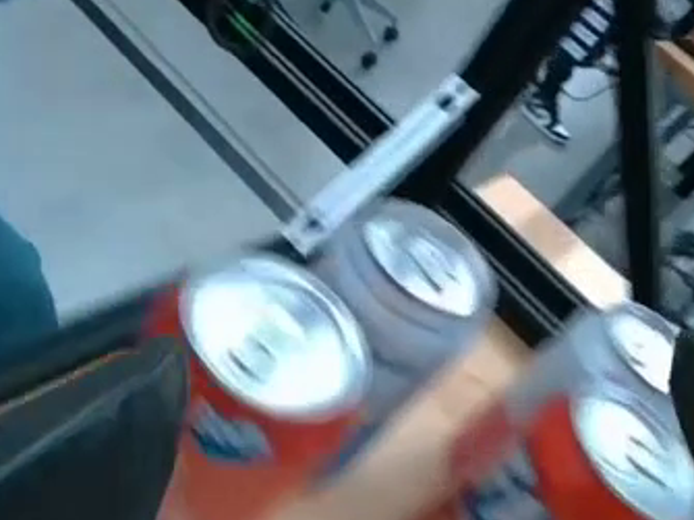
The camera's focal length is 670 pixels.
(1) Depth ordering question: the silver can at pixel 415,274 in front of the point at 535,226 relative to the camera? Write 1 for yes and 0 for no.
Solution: 1
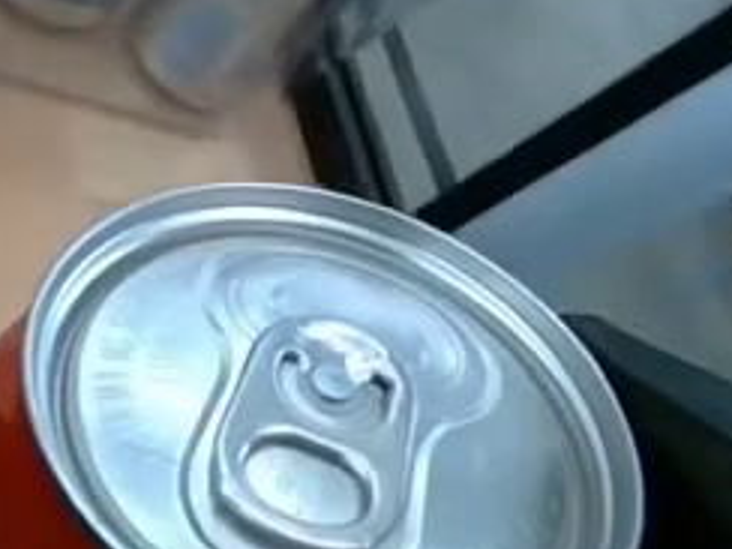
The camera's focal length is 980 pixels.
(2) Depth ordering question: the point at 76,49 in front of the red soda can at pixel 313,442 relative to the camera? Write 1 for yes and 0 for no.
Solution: 0
